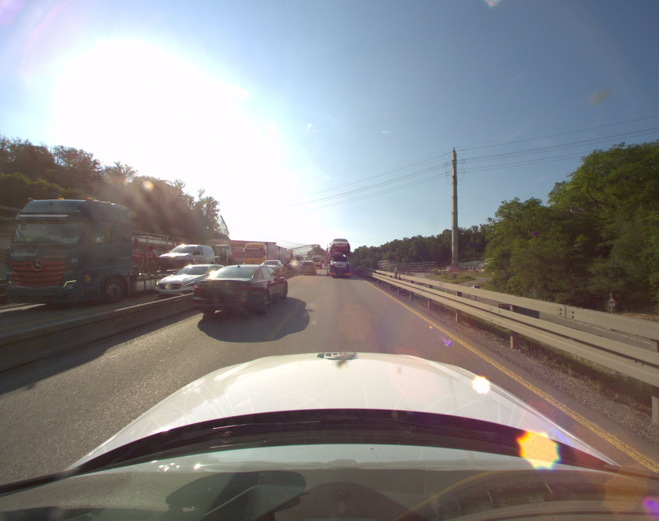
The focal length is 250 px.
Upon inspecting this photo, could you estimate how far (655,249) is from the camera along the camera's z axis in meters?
28.4

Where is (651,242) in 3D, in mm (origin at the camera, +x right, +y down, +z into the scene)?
(36705, -1928, 28528)

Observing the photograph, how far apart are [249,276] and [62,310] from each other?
6.82m

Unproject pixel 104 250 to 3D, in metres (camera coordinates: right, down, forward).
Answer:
(-8.34, -0.29, 8.94)

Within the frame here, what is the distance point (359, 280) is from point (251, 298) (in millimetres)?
14478

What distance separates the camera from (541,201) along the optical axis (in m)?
60.5

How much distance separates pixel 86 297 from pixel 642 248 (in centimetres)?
5176

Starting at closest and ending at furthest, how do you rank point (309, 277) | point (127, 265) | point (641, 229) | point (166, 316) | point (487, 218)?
point (166, 316), point (127, 265), point (309, 277), point (641, 229), point (487, 218)

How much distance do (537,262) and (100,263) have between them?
5340cm

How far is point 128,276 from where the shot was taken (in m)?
10.4

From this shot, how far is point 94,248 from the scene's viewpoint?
8.58 meters

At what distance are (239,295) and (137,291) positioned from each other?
311 inches

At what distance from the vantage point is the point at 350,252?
23517 mm

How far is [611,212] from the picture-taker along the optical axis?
4721 centimetres

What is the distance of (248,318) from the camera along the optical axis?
18.6 feet

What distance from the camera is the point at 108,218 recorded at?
9.14 metres

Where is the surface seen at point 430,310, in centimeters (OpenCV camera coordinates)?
(304, 160, 778)

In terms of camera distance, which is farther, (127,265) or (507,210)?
(507,210)

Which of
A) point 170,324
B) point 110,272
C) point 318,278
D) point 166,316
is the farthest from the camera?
point 318,278

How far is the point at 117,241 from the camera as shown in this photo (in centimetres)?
952

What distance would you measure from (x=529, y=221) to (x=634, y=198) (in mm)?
19639

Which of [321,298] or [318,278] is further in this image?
[318,278]

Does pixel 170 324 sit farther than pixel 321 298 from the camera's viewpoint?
No
